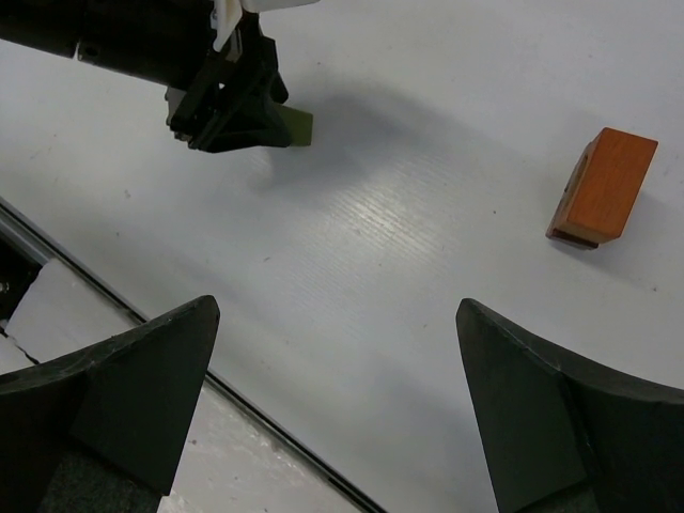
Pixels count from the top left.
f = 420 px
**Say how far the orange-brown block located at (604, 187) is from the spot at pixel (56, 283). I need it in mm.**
About 476 millimetres

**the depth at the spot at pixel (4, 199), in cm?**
About 44 centimetres

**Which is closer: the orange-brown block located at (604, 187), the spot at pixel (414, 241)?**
The orange-brown block located at (604, 187)

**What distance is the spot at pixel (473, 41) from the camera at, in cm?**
About 34 centimetres

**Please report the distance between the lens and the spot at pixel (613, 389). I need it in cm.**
About 7 centimetres

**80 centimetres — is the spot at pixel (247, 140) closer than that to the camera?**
Yes

